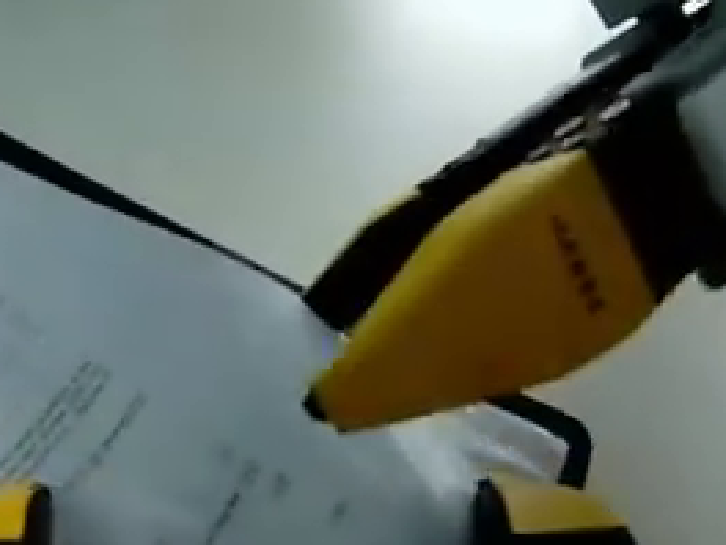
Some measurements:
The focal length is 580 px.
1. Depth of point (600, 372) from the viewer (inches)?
7.1
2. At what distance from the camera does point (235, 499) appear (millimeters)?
121
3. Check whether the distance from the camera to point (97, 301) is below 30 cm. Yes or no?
Yes.
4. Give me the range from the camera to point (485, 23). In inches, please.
14.1
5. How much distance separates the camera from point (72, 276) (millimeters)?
157
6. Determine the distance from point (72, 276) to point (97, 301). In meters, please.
0.014
